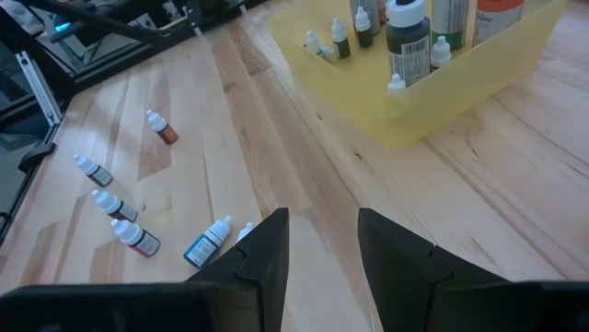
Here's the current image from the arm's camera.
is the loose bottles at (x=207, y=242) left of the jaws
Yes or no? yes
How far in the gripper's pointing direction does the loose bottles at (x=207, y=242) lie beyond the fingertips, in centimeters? 11.2 centimeters
